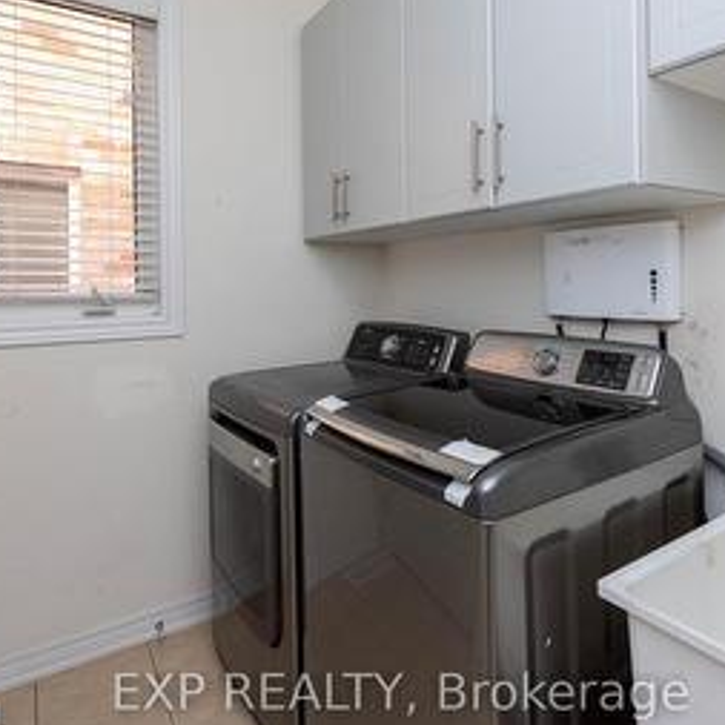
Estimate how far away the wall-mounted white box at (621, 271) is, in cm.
157.0
